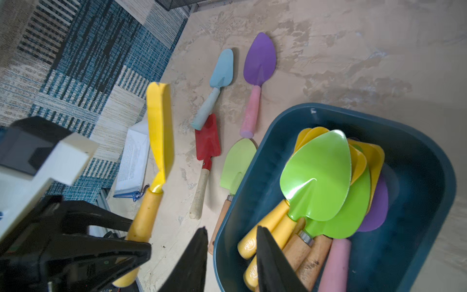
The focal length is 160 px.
Q: What forward advance puts the fingertips level with the light-green shovel located at x=238, y=161? No need to be exact.
A: 204 millimetres
Q: Determine whether the dark teal storage box located at x=417, y=176 is within 300 millimetres of the end-effector fingertips. Answer yes or no.
A: yes
Q: Is the light-green shovel located at x=238, y=161 left or right of the robot hand?
A: right
